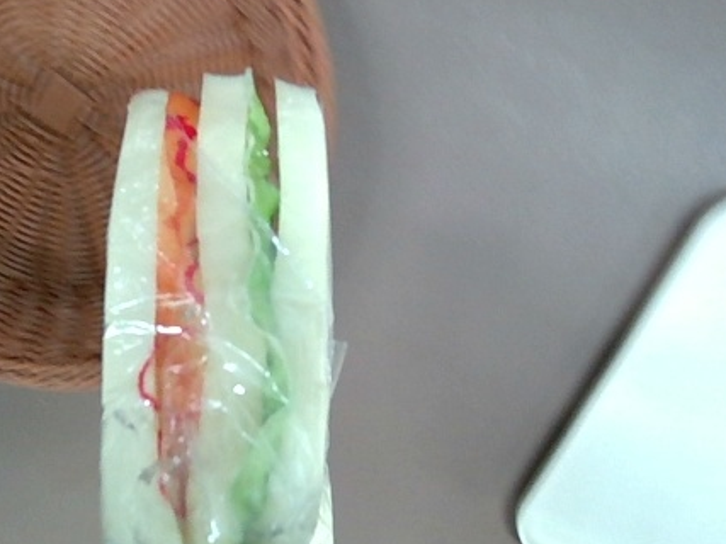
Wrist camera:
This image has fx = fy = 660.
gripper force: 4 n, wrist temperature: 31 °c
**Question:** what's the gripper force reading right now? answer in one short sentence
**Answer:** the gripper force is reading 4 n.

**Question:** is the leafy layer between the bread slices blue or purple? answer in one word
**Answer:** green

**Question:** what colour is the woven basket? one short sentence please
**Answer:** the woven basket is brown.

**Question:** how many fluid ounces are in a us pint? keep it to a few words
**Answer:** 16 fluid ounces

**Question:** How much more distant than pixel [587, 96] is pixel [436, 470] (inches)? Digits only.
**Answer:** 2.3

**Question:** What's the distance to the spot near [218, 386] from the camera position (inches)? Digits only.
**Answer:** 4.1

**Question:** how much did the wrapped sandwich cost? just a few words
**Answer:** can't tell from the photo

